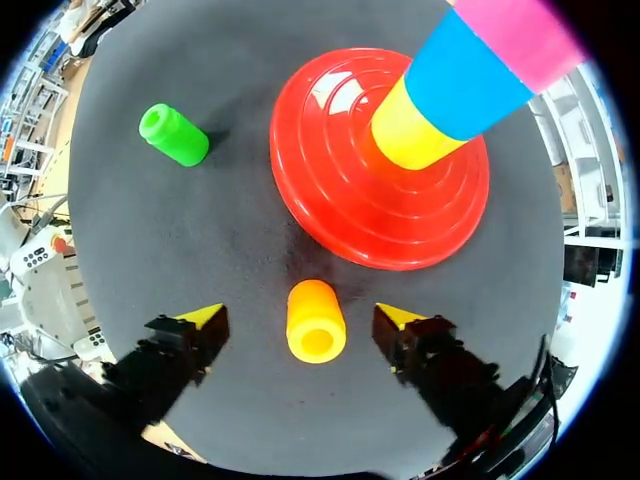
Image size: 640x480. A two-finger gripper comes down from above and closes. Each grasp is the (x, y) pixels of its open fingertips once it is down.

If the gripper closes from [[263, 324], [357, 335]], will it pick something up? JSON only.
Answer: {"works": true}

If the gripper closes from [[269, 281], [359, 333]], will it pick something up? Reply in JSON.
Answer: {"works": true}

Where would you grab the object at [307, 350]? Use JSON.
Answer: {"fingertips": [[270, 313], [358, 307]]}

